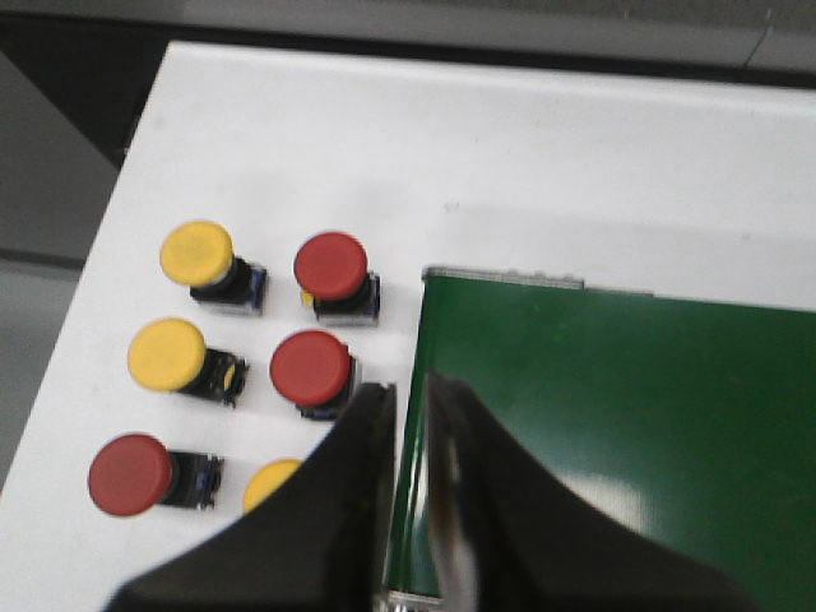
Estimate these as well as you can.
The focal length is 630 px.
Q: How much is the width of the red button at x=131, y=471? (in millimetres) A rough figure will do. Number only.
A: 37
